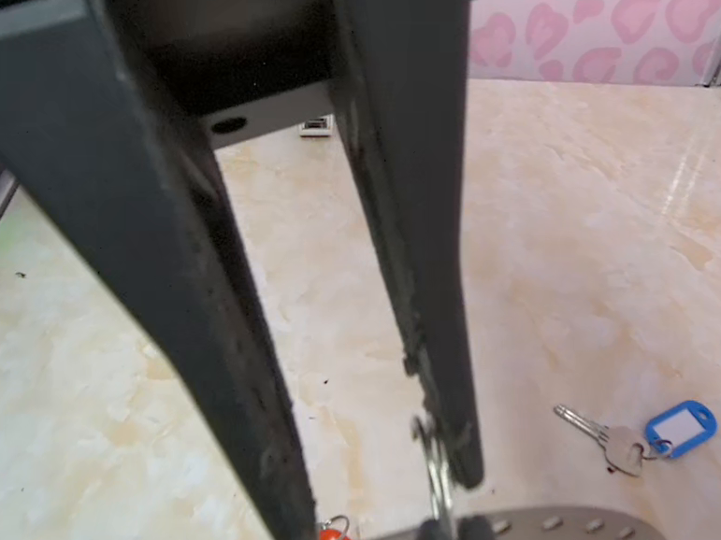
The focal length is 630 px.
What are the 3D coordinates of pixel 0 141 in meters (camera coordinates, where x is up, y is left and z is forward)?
(0.015, 0.041, 0.079)

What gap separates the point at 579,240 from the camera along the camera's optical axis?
455mm

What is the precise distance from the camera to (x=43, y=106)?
3.11 inches

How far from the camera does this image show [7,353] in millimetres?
368

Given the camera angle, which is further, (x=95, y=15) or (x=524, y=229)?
(x=524, y=229)

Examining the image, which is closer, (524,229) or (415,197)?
(415,197)

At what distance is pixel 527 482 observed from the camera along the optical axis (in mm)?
319

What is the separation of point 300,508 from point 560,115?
561 millimetres

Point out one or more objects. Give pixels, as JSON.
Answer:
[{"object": "keyring", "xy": [625, 447]}]

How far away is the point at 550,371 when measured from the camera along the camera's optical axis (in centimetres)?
36.8

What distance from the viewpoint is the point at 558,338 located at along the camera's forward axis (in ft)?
1.263

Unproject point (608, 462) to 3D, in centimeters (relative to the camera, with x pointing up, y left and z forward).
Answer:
(-9.4, -13.2, 32.7)

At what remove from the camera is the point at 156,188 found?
0.082m

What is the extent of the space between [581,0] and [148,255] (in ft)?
2.345

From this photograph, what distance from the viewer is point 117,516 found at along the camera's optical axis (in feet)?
1.009

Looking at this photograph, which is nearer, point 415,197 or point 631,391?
point 415,197

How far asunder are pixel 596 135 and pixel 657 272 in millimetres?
183

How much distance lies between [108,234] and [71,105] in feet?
0.050
